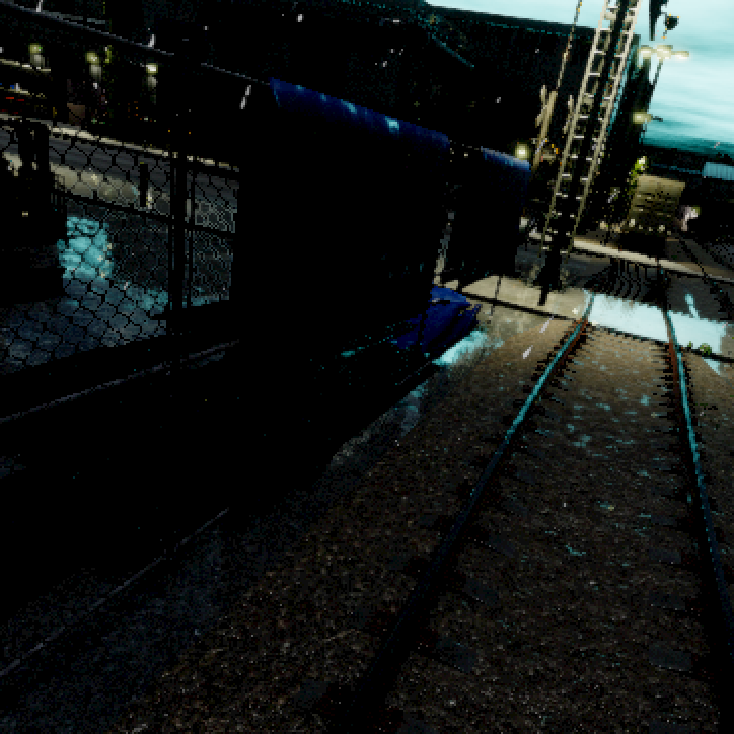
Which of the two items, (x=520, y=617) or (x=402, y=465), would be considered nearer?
(x=520, y=617)

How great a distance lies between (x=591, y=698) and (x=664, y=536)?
2648mm

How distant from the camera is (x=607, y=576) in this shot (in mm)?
5049

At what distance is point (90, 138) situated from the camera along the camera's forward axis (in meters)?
46.3

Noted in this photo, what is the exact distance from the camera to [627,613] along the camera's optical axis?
4.60 metres

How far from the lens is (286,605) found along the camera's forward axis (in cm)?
422

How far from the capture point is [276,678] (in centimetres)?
352

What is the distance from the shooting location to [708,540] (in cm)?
547

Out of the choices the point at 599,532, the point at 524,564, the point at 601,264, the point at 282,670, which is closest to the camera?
the point at 282,670

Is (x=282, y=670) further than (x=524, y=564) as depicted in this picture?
No

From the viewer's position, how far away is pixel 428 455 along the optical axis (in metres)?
6.93

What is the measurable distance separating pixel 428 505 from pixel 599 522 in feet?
5.55

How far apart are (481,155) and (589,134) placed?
22.8 feet

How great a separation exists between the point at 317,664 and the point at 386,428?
13.9 feet

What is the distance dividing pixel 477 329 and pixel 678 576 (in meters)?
8.81

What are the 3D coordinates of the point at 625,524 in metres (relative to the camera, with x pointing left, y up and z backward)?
(-2.50, -1.54, -6.00)

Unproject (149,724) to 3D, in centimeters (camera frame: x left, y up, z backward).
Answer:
(114, -188, -318)

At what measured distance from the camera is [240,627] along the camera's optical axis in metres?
3.98

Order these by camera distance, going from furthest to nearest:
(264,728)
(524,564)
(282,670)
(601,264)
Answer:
(601,264) > (524,564) > (282,670) > (264,728)

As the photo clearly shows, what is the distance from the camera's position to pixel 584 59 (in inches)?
2553

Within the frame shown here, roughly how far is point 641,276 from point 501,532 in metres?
26.9

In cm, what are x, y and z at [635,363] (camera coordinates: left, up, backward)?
(-526, -2, -1262)

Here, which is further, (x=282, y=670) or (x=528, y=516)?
(x=528, y=516)
